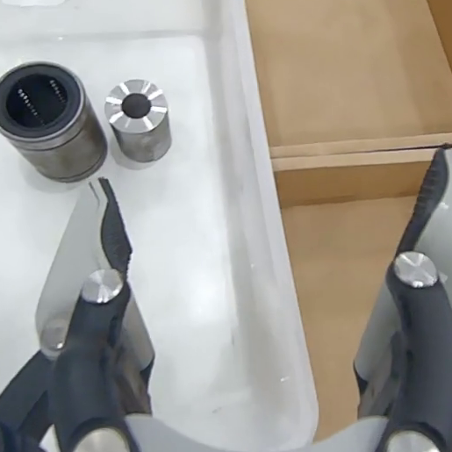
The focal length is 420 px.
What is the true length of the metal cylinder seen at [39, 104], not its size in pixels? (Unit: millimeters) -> 78
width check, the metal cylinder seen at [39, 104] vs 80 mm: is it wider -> No
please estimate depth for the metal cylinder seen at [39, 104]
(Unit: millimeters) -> 265
